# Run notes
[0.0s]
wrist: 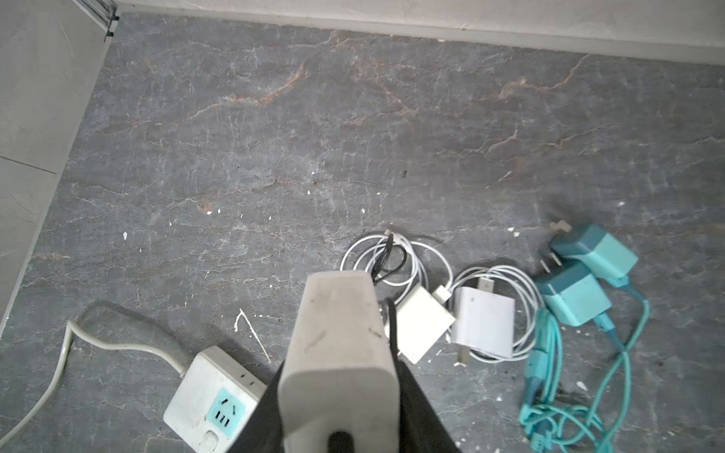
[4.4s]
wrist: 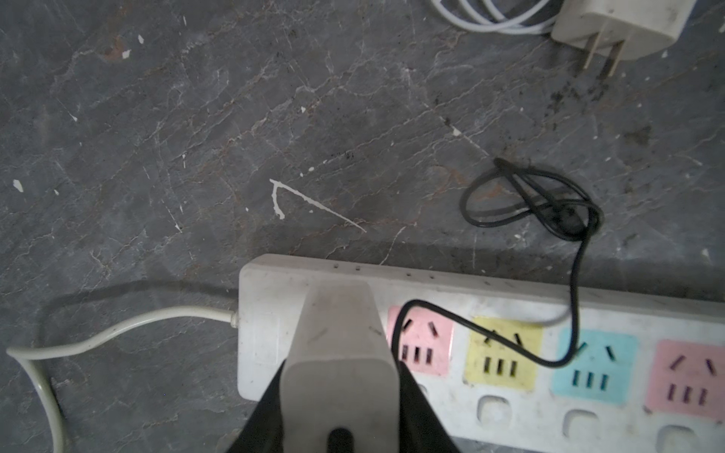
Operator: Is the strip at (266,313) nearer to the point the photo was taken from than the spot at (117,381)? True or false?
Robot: True
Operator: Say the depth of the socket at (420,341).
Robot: 133 mm
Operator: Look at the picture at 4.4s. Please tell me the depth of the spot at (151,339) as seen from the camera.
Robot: 191 mm
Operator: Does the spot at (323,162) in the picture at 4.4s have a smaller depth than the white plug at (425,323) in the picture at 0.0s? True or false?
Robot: True
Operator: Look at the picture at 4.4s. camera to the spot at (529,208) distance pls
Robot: 148 mm
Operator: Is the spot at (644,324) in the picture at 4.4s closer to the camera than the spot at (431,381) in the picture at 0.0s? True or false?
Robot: True
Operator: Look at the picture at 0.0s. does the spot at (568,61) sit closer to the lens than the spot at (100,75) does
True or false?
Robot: True
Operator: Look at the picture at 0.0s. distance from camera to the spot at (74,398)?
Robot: 329 mm
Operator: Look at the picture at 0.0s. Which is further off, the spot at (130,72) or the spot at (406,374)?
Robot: The spot at (130,72)
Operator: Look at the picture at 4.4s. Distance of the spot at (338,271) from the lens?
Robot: 141 mm
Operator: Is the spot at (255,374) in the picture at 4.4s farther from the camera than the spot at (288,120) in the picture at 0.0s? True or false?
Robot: False
